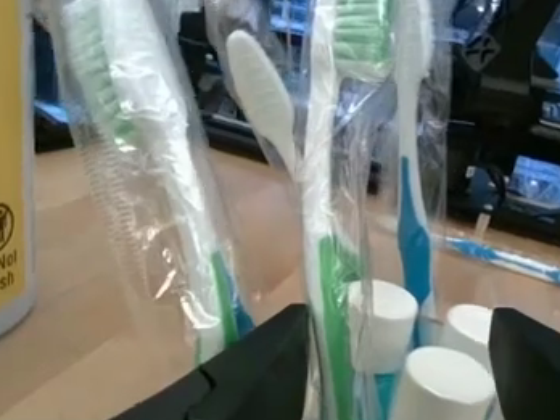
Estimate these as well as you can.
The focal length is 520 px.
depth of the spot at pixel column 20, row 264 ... 27 centimetres
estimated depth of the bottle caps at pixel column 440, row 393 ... 12 centimetres
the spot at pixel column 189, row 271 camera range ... 10 centimetres
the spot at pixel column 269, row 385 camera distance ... 7 centimetres
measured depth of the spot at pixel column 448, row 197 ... 55 centimetres
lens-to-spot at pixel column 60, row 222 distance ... 40 centimetres
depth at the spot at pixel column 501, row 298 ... 38 centimetres
